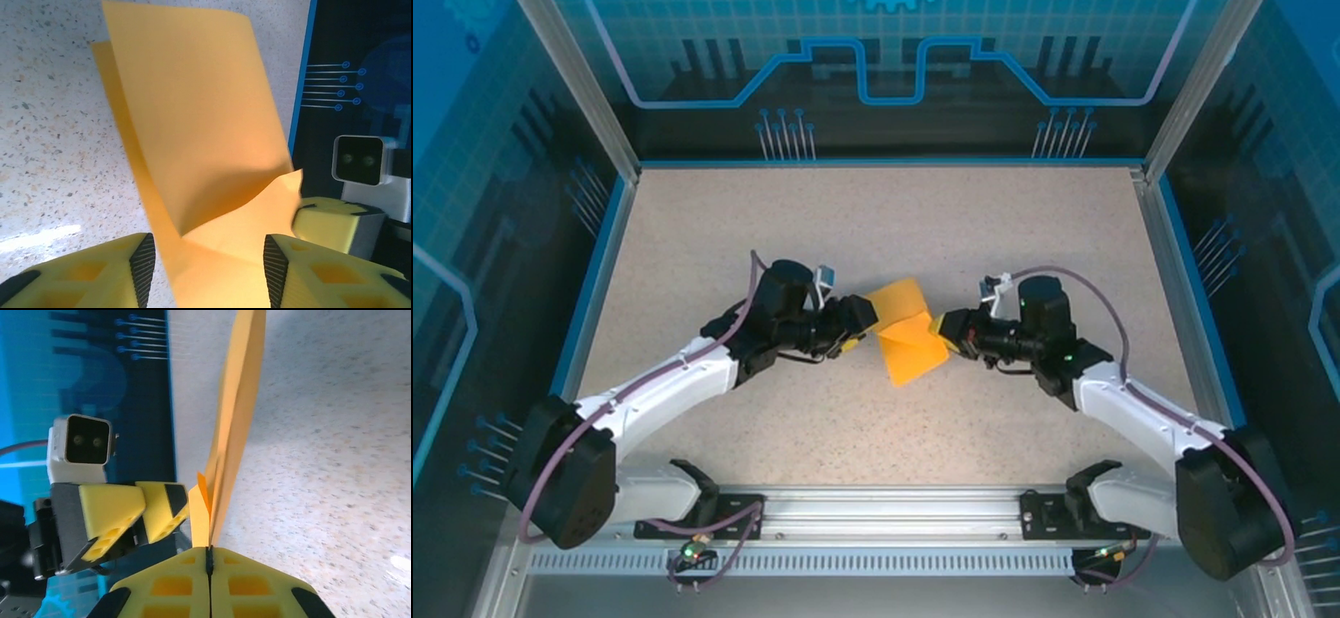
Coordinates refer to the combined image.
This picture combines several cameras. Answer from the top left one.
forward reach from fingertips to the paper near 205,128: 56 millimetres
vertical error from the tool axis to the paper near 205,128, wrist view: 25 millimetres up
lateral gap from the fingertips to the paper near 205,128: 2 millimetres to the left
